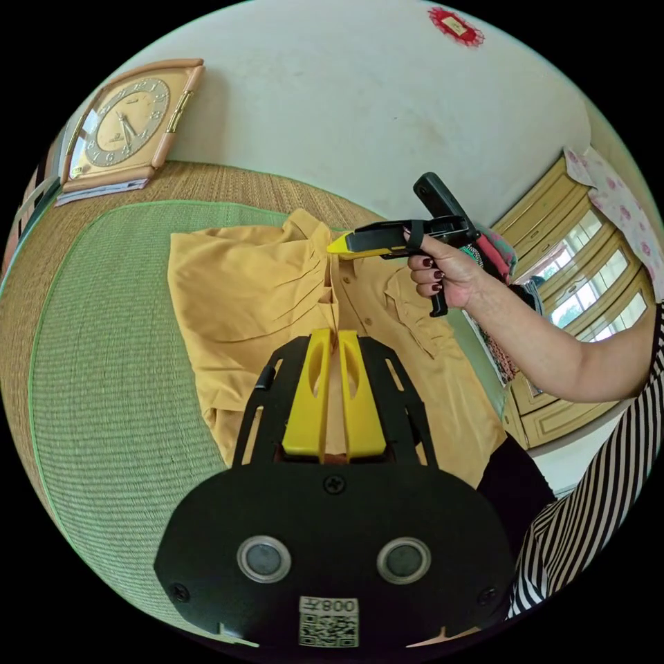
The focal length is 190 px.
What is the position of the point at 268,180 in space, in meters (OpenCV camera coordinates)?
(-0.210, -0.491, 0.471)

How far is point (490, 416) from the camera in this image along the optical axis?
0.404 meters

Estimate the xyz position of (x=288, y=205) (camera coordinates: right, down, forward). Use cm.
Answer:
(-12.4, -35.3, 44.4)

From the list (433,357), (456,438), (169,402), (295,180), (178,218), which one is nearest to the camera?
(169,402)

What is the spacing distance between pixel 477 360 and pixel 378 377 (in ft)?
2.236

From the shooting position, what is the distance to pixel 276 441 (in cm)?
6.2

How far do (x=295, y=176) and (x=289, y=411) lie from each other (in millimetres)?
773

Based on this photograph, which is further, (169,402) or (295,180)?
(295,180)

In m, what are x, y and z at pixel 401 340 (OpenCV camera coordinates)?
(0.138, 0.008, 0.389)

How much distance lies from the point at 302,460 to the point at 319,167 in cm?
81.0

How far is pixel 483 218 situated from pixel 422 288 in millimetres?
1527

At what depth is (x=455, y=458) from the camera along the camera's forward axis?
29.6 centimetres

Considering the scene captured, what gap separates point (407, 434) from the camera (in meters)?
0.064

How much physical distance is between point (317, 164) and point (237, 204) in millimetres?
395

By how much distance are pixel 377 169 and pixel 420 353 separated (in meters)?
0.732

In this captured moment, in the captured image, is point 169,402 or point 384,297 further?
point 384,297

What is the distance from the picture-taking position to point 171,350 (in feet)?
0.619

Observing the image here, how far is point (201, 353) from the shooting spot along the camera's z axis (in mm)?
182

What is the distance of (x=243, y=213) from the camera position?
34.2 cm

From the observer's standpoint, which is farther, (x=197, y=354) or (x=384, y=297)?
(x=384, y=297)

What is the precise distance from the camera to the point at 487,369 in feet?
1.913

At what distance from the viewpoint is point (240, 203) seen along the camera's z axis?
13.98 inches

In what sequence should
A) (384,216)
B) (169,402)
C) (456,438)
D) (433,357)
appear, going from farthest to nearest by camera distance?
(384,216) → (433,357) → (456,438) → (169,402)
